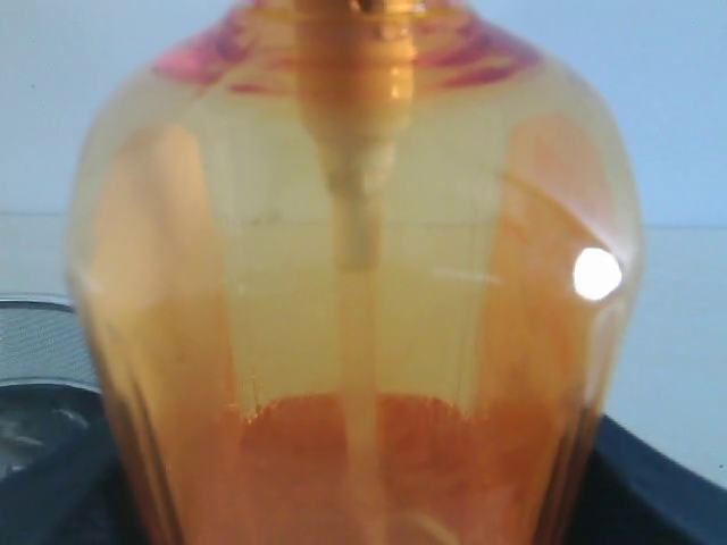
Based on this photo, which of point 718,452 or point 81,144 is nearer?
point 718,452

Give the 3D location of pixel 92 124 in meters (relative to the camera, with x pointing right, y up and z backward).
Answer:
(-0.203, 0.093, -0.424)

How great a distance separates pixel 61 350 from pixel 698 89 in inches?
16.61

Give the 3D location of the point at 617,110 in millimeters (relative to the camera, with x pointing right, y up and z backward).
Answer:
(185, 99, -409)

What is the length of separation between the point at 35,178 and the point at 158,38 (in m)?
0.16

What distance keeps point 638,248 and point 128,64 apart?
1.298ft

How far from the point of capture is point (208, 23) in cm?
38.5

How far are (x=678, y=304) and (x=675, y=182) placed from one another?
4.71 inches

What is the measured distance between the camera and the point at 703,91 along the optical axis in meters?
0.39

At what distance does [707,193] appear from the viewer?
1.440ft

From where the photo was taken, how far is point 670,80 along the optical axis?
1.286ft

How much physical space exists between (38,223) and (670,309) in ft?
1.56

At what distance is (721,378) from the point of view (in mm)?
302

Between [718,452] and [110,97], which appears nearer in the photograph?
[718,452]

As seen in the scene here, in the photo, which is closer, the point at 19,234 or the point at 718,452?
the point at 718,452

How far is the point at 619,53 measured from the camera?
1.266ft

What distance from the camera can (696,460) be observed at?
25.6cm

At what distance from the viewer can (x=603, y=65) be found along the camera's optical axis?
0.39 m

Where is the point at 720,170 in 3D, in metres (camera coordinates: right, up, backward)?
(0.271, 0.058, -0.428)

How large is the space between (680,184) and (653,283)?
0.10m

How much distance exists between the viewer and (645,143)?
0.42 meters
